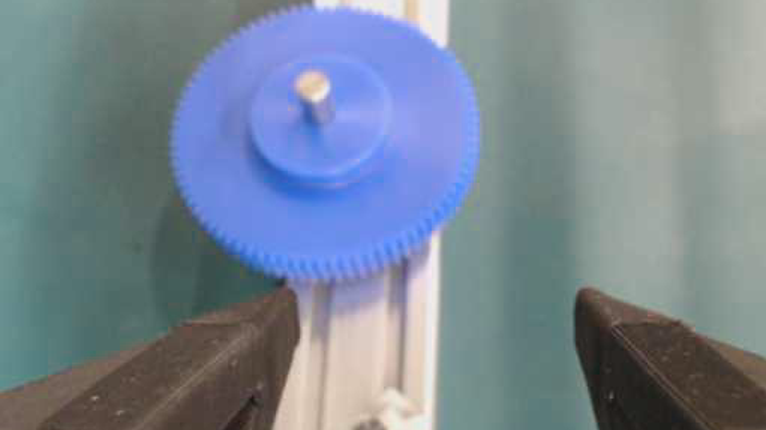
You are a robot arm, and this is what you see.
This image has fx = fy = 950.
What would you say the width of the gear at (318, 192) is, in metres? about 0.119 metres
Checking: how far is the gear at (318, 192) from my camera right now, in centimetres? about 35.8 centimetres
